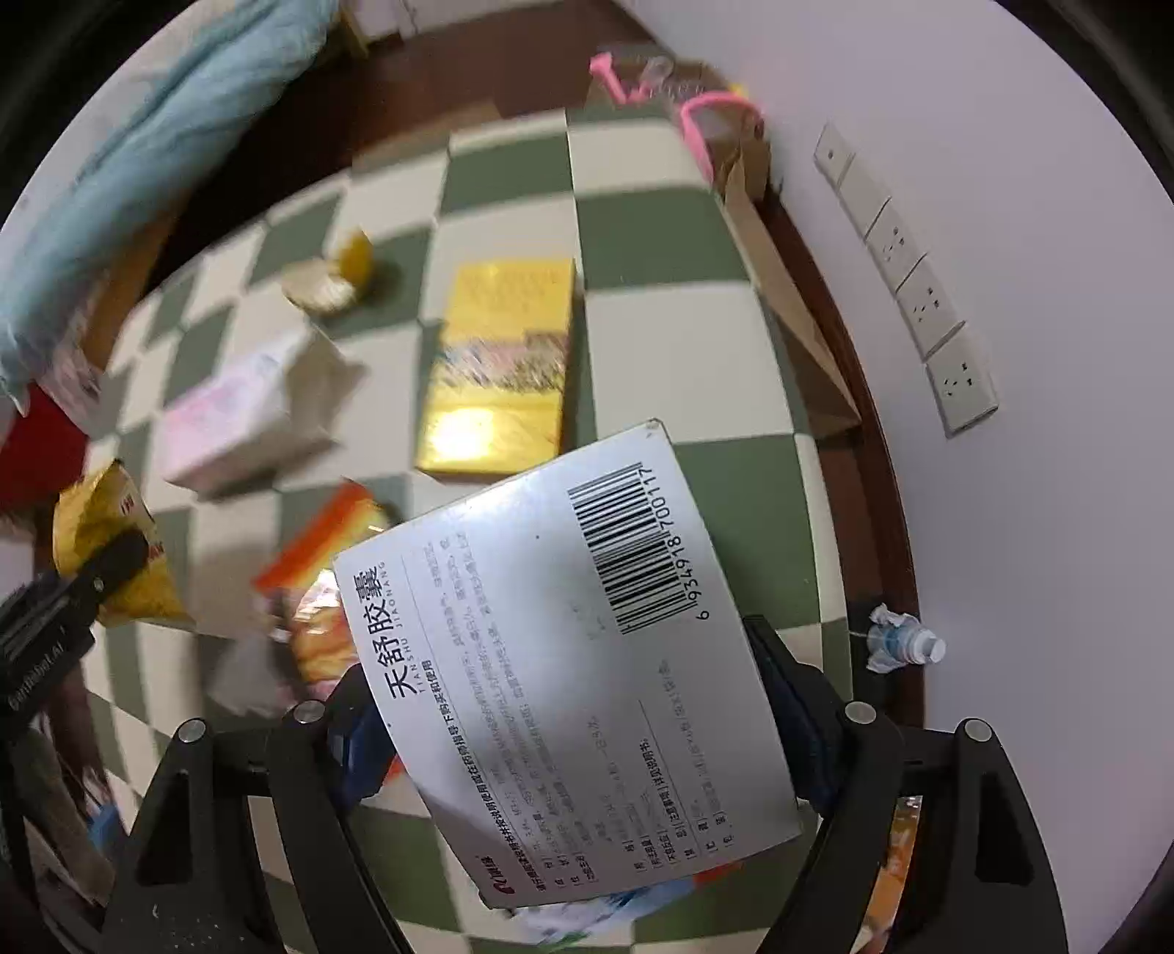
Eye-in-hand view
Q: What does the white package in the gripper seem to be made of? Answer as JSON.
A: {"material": "cardboard"}
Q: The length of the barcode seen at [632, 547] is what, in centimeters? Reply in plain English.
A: The actual length of the barcode seen at [632, 547] is close to 2.6 cm.
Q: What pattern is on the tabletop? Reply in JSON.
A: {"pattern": "checkered"}
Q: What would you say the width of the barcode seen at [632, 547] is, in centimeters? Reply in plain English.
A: The span of the barcode seen at [632, 547] from edge to edge is 1.3 cm.
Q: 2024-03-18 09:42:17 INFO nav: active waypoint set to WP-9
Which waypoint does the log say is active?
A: The active waypoint is WP-9.
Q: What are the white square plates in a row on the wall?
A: They are wall plates, several of them electrical sockets.
